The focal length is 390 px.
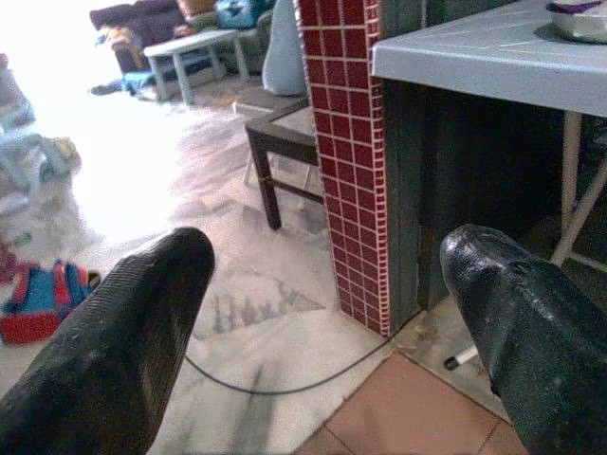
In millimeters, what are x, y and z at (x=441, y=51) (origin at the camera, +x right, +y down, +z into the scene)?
(165, -219, 476)

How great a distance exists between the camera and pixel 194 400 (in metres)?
0.947

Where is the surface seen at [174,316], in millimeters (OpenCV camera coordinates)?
(-26, 17, 77)

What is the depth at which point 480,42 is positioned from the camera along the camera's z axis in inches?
19.34

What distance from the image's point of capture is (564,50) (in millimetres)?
409

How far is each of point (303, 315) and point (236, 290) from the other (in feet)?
0.804

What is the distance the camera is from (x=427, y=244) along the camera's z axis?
3.013 ft

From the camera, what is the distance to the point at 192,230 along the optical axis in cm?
9.5

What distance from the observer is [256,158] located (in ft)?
4.222

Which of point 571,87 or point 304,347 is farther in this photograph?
point 304,347

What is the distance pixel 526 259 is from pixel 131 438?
3.08 inches

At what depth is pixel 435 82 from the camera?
0.492 m

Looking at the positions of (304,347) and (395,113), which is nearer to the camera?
(395,113)

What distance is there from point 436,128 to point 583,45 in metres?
0.334

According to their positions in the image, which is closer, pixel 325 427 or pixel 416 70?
pixel 416 70

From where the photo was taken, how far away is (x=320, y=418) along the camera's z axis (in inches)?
34.38

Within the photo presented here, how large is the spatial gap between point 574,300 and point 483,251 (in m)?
0.022

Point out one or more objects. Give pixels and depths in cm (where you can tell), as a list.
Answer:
- sofa (143, 24)
- low table (194, 42)
- dark stool (284, 151): 114.8 cm
